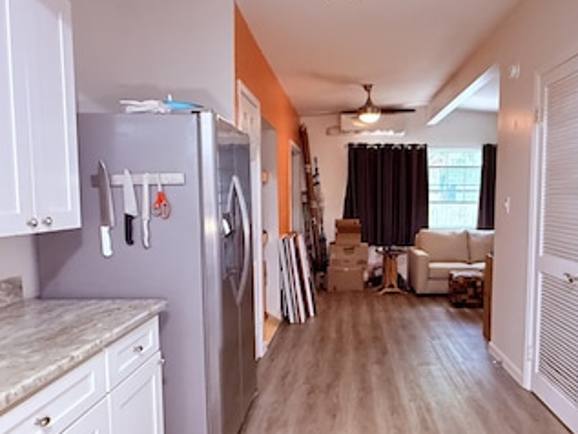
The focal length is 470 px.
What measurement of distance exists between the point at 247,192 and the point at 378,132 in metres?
4.66

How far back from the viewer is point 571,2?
2395mm

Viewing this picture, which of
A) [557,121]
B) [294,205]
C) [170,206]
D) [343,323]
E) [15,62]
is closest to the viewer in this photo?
[15,62]

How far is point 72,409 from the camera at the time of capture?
1.42m

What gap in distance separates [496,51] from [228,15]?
2.04m

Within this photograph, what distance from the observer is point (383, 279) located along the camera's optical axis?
6.46m

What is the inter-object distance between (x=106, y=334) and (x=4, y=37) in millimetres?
972

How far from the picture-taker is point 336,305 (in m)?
5.67

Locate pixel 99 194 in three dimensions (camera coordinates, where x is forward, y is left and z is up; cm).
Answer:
(220, 78, 9)

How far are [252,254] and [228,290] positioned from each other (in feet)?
1.76

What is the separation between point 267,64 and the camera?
4.50 metres

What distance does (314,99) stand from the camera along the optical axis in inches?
242

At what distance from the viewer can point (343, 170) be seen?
7369 millimetres

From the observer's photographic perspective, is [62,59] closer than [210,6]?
Yes

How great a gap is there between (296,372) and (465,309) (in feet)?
8.98

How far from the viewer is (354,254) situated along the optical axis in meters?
6.42

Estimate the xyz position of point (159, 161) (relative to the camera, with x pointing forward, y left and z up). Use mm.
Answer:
(2163, 528, 231)

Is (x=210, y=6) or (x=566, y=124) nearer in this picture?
(x=566, y=124)

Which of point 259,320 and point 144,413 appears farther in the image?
point 259,320

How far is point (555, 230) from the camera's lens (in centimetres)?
254

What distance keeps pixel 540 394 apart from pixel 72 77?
2989 millimetres

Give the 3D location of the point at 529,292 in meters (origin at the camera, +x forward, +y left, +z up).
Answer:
(2.82, -1.56, -0.49)

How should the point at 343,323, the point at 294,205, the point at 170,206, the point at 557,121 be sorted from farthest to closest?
the point at 294,205 > the point at 343,323 > the point at 557,121 > the point at 170,206
